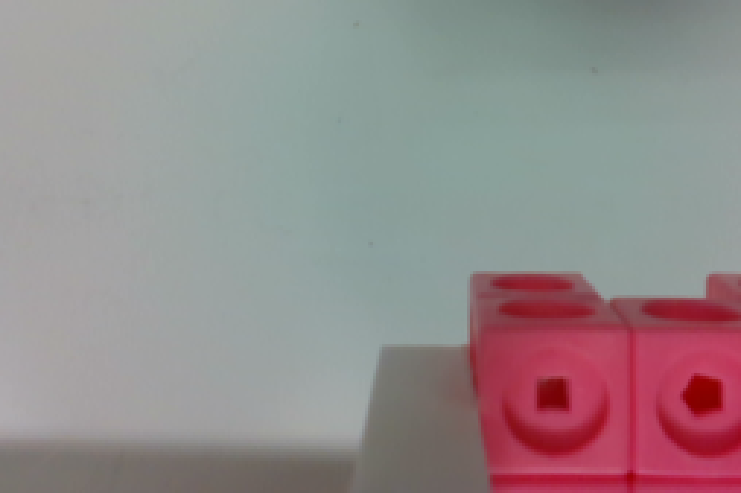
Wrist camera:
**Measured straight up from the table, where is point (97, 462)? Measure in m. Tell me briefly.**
Its height is 0.000 meters.

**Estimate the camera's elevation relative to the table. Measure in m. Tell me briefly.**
The camera is at 0.239 meters.

